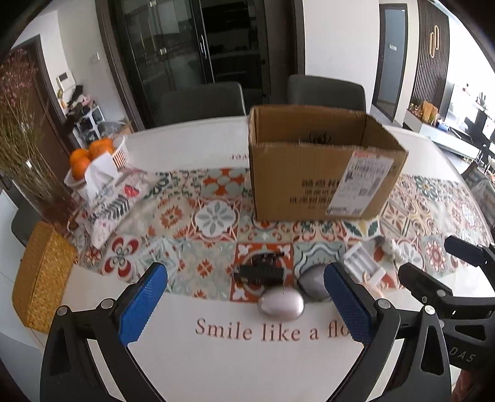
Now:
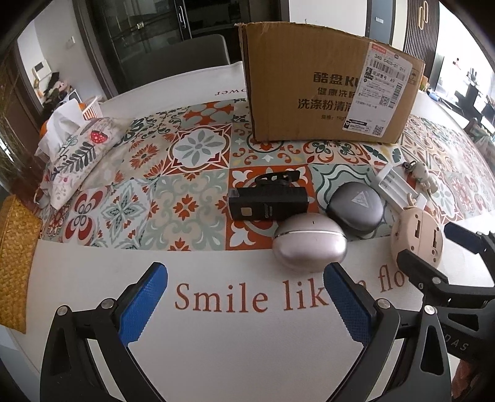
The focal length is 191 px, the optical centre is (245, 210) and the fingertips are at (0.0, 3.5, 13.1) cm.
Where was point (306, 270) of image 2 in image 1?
[276, 319]
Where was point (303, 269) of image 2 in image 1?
[274, 319]
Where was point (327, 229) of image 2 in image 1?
[292, 299]
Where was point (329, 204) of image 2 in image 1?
[300, 277]
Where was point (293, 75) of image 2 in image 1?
[286, 183]
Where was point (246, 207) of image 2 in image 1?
[244, 277]
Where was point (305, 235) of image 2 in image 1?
[277, 301]
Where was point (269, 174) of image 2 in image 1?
[262, 255]
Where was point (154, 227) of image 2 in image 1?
[182, 279]
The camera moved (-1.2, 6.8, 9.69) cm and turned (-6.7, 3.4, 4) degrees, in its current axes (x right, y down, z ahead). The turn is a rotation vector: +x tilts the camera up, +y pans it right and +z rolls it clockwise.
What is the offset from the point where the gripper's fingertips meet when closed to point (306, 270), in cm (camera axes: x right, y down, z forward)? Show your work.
Same point in image 1: (276, 319)
Lens distortion: too large to triangulate
Estimated depth ~ 14.0 cm
Right of the camera ~ 4.9 cm
Down from the camera ~ 4.8 cm
Offset = (right, down, depth) - fingertips = (4.9, 4.8, 14.0) - (0.0, 3.5, 13.1) = (4.9, 1.3, 0.9) cm
Would the fingertips close on that exact spot? maybe
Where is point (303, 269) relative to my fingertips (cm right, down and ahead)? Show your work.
Same point in image 1: (274, 319)
Lens distortion: too large to triangulate
Estimated depth ~ 13.9 cm
Right of the camera ~ 4.5 cm
Down from the camera ~ 4.6 cm
Offset = (right, down, depth) - fingertips = (4.5, 4.6, 13.9) - (0.0, 3.5, 13.1) = (4.5, 1.1, 0.8) cm
Would the fingertips close on that exact spot? maybe
